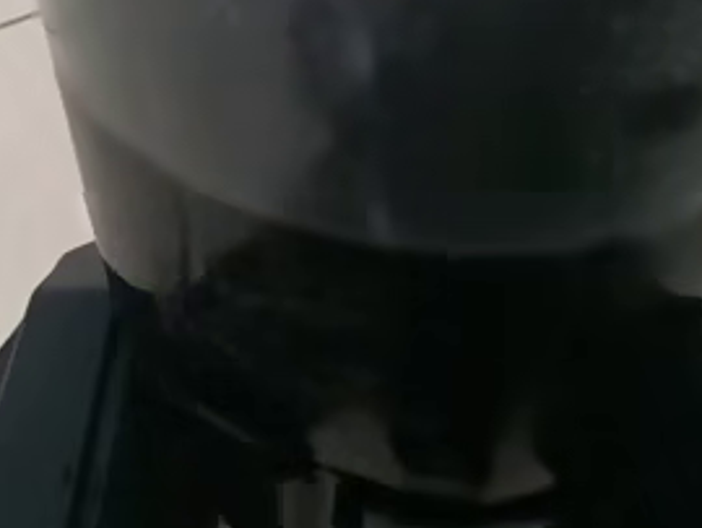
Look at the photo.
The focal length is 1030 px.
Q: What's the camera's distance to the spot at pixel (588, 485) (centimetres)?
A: approximately 7.6 centimetres
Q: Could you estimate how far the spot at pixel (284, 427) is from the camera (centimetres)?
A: approximately 6.9 centimetres
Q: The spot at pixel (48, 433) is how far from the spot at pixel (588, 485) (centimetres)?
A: approximately 3.8 centimetres
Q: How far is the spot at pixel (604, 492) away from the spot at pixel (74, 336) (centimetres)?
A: approximately 4.0 centimetres
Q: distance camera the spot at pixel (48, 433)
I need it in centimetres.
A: approximately 6.6 centimetres
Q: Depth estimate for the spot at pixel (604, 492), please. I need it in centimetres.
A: approximately 7.8 centimetres
